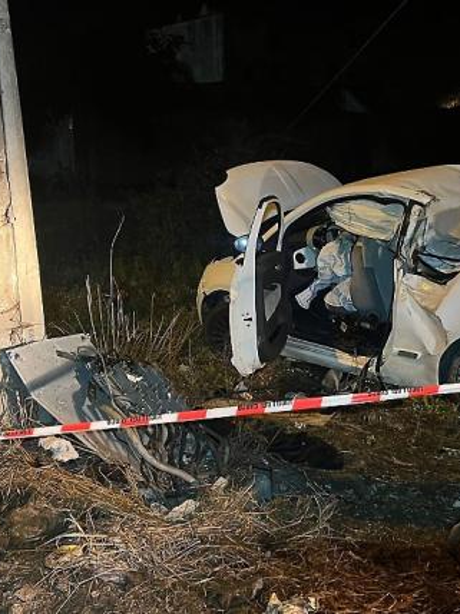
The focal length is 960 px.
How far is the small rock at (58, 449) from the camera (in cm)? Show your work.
Edges: (37, 442), (79, 457)
True span: about 21.8 cm
Span in pixels = sqrt((79 - 37)^2 + (457 - 442)^2) = 45 px
Depth = focal length * true span / span in pixels = 960 * 21.8 / 45 = 465.1 cm
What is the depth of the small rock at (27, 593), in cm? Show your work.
Edges: (13, 593), (38, 593)
True span: about 9.2 cm
Span in pixels = 38 - 13 = 25 px
Depth = focal length * true span / span in pixels = 960 * 9.2 / 25 = 353.3 cm
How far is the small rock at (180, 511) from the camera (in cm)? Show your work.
Edges: (168, 520), (198, 501)
True span: about 15.3 cm
Span in pixels = sqrt((198 - 168)^2 + (520 - 501)^2) = 36 px
Depth = focal length * true span / span in pixels = 960 * 15.3 / 36 = 408.0 cm
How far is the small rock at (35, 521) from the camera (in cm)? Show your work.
Edges: (6, 530), (65, 514)
True span: about 26.0 cm
Span in pixels = sqrt((65 - 6)^2 + (530 - 514)^2) = 61 px
Depth = focal length * true span / span in pixels = 960 * 26.0 / 61 = 409.2 cm
